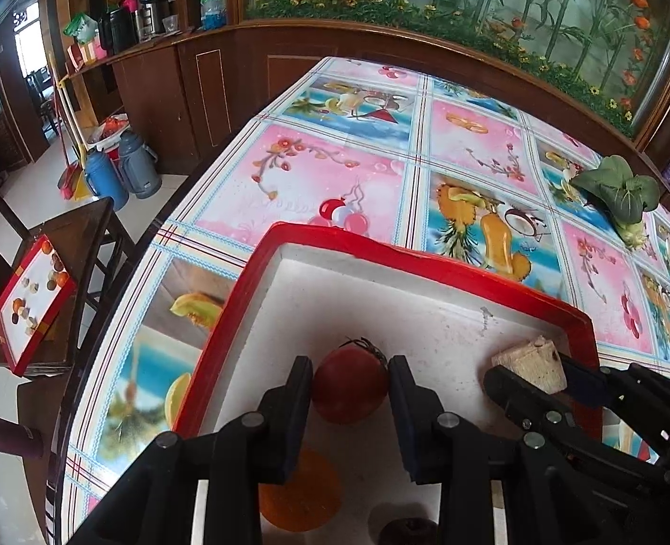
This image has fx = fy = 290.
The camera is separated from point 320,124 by 243 mm.
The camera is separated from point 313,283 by 157 mm.
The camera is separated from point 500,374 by 113 mm.
